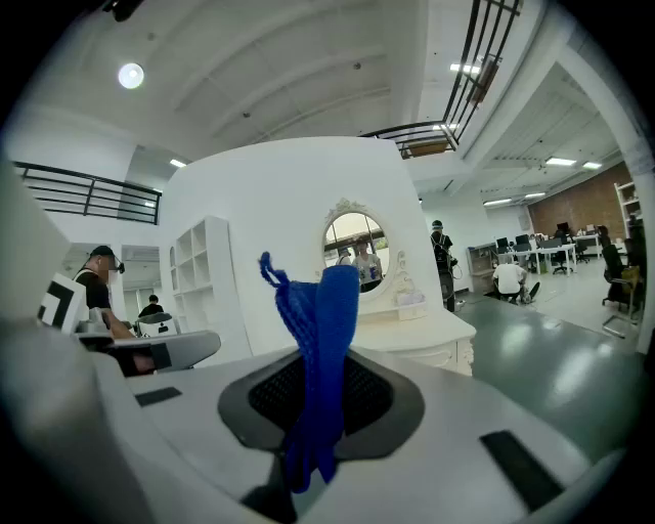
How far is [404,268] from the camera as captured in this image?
2.946ft

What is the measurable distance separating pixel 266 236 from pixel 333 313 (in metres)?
1.246

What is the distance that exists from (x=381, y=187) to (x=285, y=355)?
111.4 centimetres

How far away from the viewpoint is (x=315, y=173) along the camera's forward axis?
1.078 meters

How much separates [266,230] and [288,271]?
15.50 inches

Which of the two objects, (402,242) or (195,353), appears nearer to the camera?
(195,353)

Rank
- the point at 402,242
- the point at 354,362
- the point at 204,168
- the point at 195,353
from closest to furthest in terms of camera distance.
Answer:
the point at 354,362, the point at 195,353, the point at 402,242, the point at 204,168

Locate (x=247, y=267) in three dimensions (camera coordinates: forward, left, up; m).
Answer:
(1.272, 0.717, -0.026)

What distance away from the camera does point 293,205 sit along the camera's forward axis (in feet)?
3.680

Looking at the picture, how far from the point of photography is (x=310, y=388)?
0.240ft

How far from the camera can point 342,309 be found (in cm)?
8.7

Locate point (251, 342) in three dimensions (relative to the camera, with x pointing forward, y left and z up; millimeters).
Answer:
(1272, 722, -728)

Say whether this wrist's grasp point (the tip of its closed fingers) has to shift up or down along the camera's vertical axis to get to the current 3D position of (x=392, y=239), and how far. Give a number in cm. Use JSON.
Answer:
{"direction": "up", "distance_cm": 20.8}

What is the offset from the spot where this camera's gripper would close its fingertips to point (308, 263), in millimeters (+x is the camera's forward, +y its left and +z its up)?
(969, 132, 61)

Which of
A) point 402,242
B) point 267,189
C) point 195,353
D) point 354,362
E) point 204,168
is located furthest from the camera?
point 204,168

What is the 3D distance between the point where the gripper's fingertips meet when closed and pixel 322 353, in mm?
30

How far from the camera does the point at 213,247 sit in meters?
1.153

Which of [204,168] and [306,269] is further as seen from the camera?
[204,168]

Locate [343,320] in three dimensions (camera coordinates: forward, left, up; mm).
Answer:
(85, -9, -32)

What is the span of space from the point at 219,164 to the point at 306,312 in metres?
2.261

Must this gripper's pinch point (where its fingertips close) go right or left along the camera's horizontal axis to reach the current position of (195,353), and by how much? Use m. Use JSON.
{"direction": "left", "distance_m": 0.108}

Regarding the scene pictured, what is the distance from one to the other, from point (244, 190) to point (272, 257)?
2.498 feet

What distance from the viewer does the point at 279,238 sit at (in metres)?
1.154

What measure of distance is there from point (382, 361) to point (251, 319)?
1.465 meters

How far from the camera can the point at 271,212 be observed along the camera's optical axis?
1.184 metres

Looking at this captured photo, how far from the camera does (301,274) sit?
3.586ft

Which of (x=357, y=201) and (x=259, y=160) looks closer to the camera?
(x=357, y=201)
